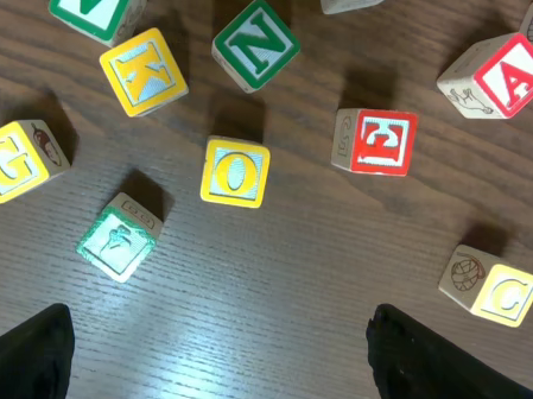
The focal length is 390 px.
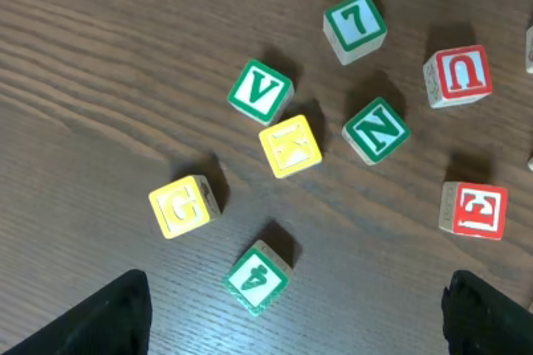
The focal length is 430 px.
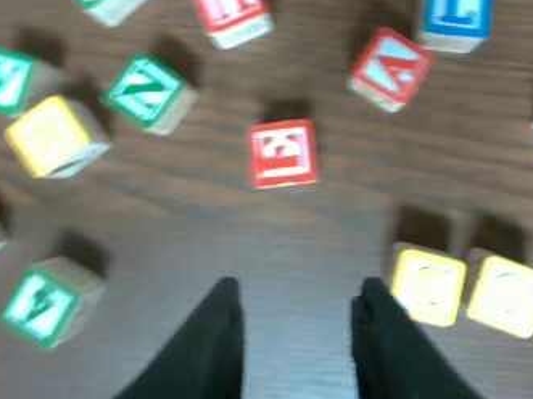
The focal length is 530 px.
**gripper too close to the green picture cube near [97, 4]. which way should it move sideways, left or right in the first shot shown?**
Right.

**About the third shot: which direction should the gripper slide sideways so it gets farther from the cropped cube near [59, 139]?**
Right.

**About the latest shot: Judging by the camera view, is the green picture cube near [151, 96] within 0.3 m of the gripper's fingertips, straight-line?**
Yes.

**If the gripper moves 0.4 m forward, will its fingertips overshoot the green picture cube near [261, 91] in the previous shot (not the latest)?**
Yes.

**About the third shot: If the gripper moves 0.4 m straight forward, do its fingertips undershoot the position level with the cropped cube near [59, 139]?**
No.

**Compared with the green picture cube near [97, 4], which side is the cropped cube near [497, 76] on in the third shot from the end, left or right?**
Right.

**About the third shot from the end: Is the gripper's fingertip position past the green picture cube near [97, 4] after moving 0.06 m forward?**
No.

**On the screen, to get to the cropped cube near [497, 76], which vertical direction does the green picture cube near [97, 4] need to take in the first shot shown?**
Down.

